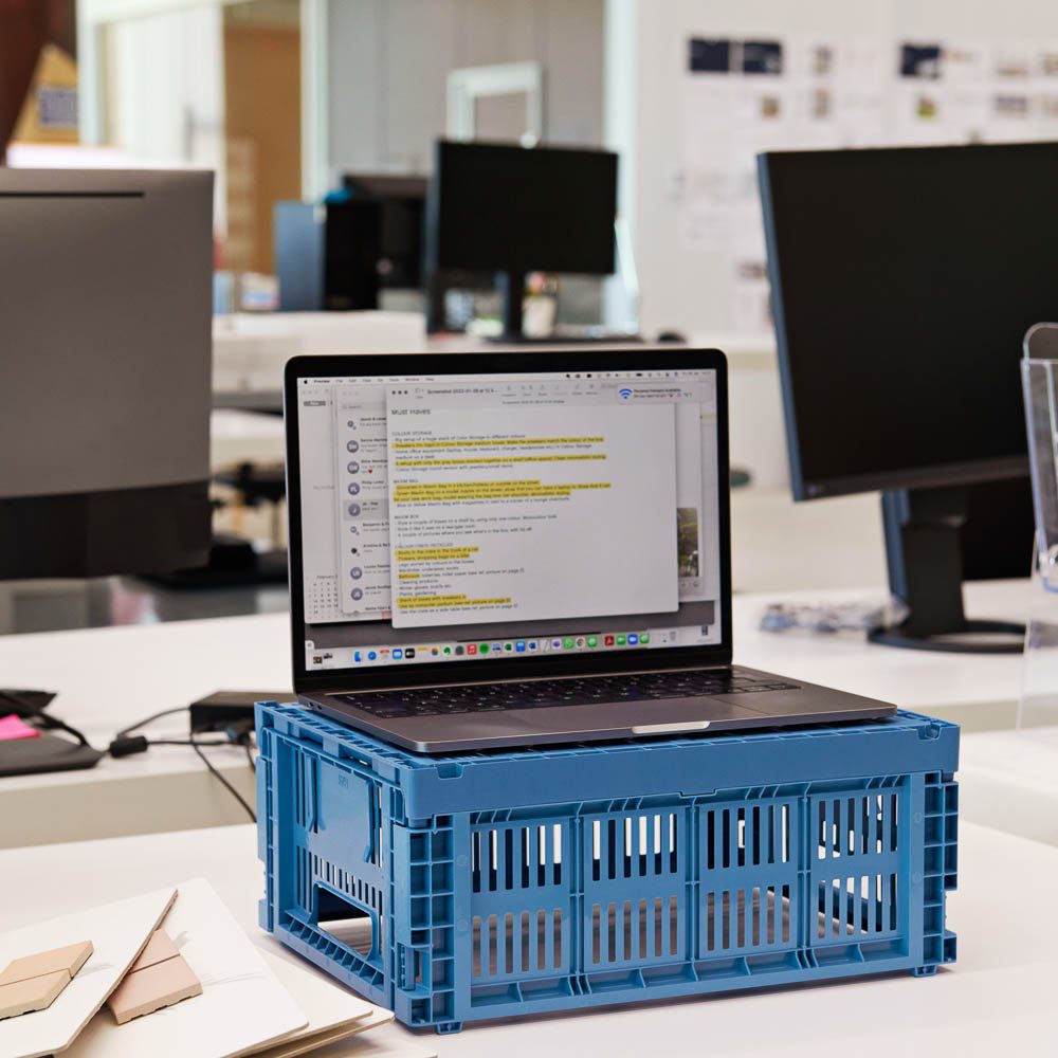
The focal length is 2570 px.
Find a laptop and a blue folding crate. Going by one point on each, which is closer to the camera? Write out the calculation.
Laptop: at (522, 551), depth ≈ 172.8 cm
Blue folding crate: at (606, 861), depth ≈ 152.8 cm
Depths: 152.8 < 172.8
Closer: blue folding crate
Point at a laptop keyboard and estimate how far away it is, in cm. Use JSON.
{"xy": [558, 694], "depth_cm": 166.8}
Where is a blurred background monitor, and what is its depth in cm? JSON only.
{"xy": [916, 354], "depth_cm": 243.2}
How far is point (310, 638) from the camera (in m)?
1.681
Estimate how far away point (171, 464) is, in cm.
216.5
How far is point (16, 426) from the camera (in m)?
2.078
